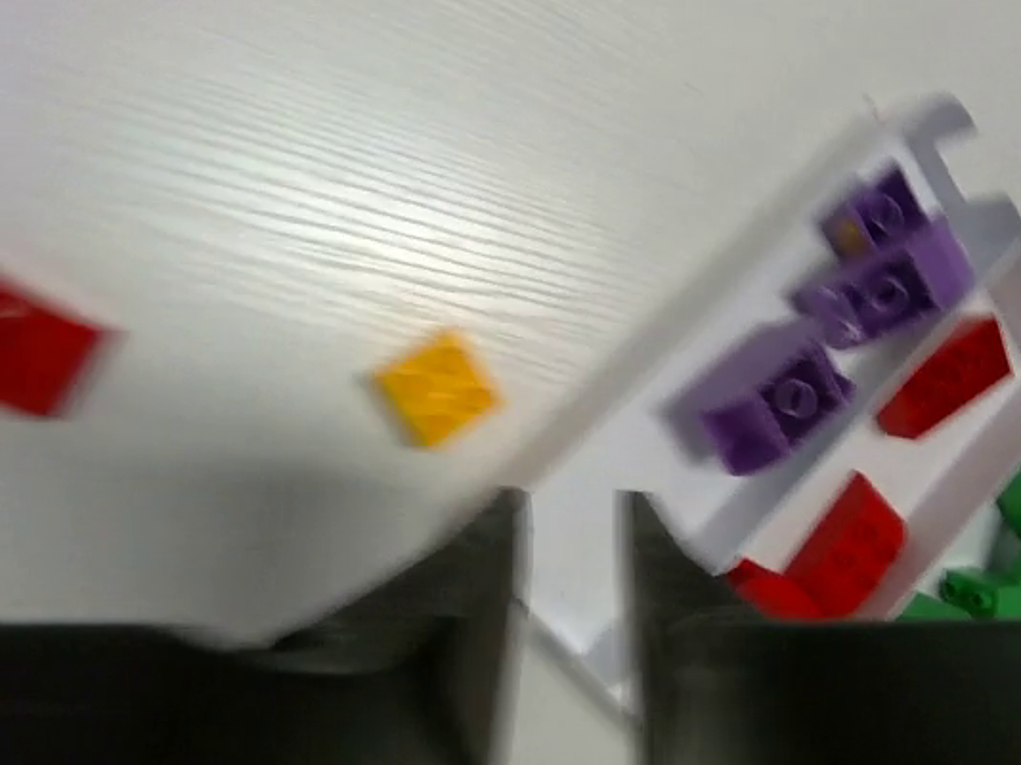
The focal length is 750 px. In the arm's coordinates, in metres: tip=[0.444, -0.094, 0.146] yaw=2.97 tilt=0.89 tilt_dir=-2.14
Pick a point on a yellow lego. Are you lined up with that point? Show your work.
Yellow lego: at (434, 387)
Spot straight below the gripper: (439, 445)
Gap right in the picture ≈ 0.000 m
Gap up in the picture ≈ 0.020 m
Picture right, in the arm's axes = (cos(yaw), sin(yaw)) = (cos(2.97), sin(2.97)) = (-0.985, 0.171)
Picture up, in the arm's axes = (-sin(yaw), cos(yaw)) = (-0.171, -0.985)
Move = gap right × picture right + gap up × picture up = 0.000 × (-0.985, 0.171) + 0.020 × (-0.171, -0.985) = (-0.003, -0.020) m
Goal = tip + move = (0.444, -0.094) + (-0.003, -0.020) = (0.441, -0.114) m
Length of the move = √((-0.003)² + (-0.020)²) = 0.02022 m
Lined up (within 0.02 m)? 0.02022 ≥ 0.02, so no
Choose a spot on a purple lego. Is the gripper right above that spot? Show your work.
Purple lego: at (907, 282)
Spot straight below the gripper: (439, 445)
Gap right in the picture ≈ 0.179 m
Gap up in the picture ≈ 0.060 m
Picture right, in the arm's axes = (cos(yaw), sin(yaw)) = (cos(2.97), sin(2.97)) = (-0.985, 0.171)
Picture up, in the arm's axes = (-sin(yaw), cos(yaw)) = (-0.171, -0.985)
Move = gap right × picture right + gap up × picture up = 0.179 × (-0.985, 0.171) + 0.060 × (-0.171, -0.985) = (-0.187, -0.028) m
Goal = tip + move = (0.444, -0.094) + (-0.187, -0.028) = (0.257, -0.122) m
Length of the move = √((-0.187)² + (-0.028)²) = 0.189 m
Lined up (within 0.02 m)? 0.189 ≥ 0.02, so no
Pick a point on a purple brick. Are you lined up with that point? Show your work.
Purple brick: at (761, 400)
Spot straight below the gripper: (439, 445)
Gap right in the picture ≈ 0.112 m
Gap up in the picture ≈ 0.014 m
Picture right, in the arm's axes = (cos(yaw), sin(yaw)) = (cos(2.97), sin(2.97)) = (-0.985, 0.171)
Picture up, in the arm's axes = (-sin(yaw), cos(yaw)) = (-0.171, -0.985)
Move = gap right × picture right + gap up × picture up = 0.112 × (-0.985, 0.171) + 0.014 × (-0.171, -0.985) = (-0.113, 0.005) m
Goal = tip + move = (0.444, -0.094) + (-0.113, 0.005) = (0.331, -0.089) m
Length of the move = √((-0.113)² + 0.005²) = 0.113 m
Lined up (within 0.02 m)? 0.113 ≥ 0.02, so no
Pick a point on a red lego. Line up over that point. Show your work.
Red lego: at (970, 362)
Spot straight below the gripper: (439, 445)
Gap right in the picture ≈ 0.236 m
Gap up in the picture ≈ 0.028 m
Picture right, in the arm's axes = (cos(yaw), sin(yaw)) = (cos(2.97), sin(2.97)) = (-0.985, 0.171)
Picture up, in the arm's axes = (-sin(yaw), cos(yaw)) = (-0.171, -0.985)
Move = gap right × picture right + gap up × picture up = 0.236 × (-0.985, 0.171) + 0.028 × (-0.171, -0.985) = (-0.237, 0.013) m
Goal = tip + move = (0.444, -0.094) + (-0.237, 0.013) = (0.207, -0.081) m
Length of the move = √((-0.237)² + 0.013²) = 0.237 m
Lined up before moving (within 0.02 m)? 0.237 ≥ 0.02, so no
